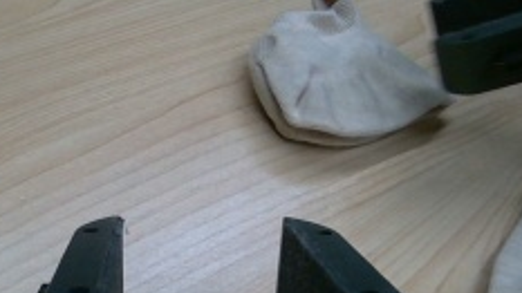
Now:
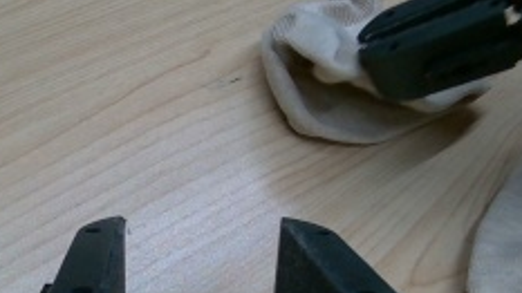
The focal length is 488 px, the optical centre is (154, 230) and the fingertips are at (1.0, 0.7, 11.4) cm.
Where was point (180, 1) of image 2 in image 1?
[217, 26]
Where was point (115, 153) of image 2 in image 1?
[155, 165]
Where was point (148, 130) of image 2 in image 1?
[187, 146]
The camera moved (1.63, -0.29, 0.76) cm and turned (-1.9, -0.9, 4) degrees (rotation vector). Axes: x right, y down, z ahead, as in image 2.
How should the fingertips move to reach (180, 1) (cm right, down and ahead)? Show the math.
Same point in image 1: (217, 26)
Lens distortion: small
Corrected for the turn = (217, 26) rotated by (1.9, 0.9, -4) degrees = (211, 2)
Parallax in x = 211 - 180 = 31 px
Pixels from centre = 211 - 154 = 57 px
Depth = (focal length * move right - pixels from centre * move ahead) / parallax = (488 * 1.63 - 57 * 0.76) / 31 = (795.44 - 43.32) / 31 = 752.12 / 31 = 24.3 cm
Right of the camera = (x - centre x) * depth / focal length = (180 - 154) * 24.3 / 488 = 1.3 cm
Down from the camera = (y - centre y) * depth / focal length = (1 - 230) * 24.3 / 488 = -11.4 cm
From the fingertips = (right, down, depth) - fingertips = (1.3, -11.4, 24.3) - (1.0, 0.7, 11.4) = (0.3, -12.1, 12.9) cm
Between the fingers? no
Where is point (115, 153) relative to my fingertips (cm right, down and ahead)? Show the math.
Same point in image 1: (155, 165)
Lens distortion: small
Corrected for the turn = (155, 165) rotated by (1.9, 0.9, -4) degrees = (158, 148)
Parallax in x = 158 - 115 = 43 px
Pixels from centre = 158 - 154 = 4 px
Depth = (focal length * move right - pixels from centre * move ahead) / parallax = (488 * 1.63 - 4 * 0.76) / 43 = (795.44 - 3.04) / 43 = 792.4 / 43 = 18.4 cm
Right of the camera = (x - centre x) * depth / focal length = (115 - 154) * 18.4 / 488 = -1.5 cm
Down from the camera = (y - centre y) * depth / focal length = (153 - 230) * 18.4 / 488 = -2.9 cm
From the fingertips = (right, down, depth) - fingertips = (-1.5, -2.9, 18.4) - (1.0, 0.7, 11.4) = (-2.5, -3.6, 7.0) cm
Between the fingers? no
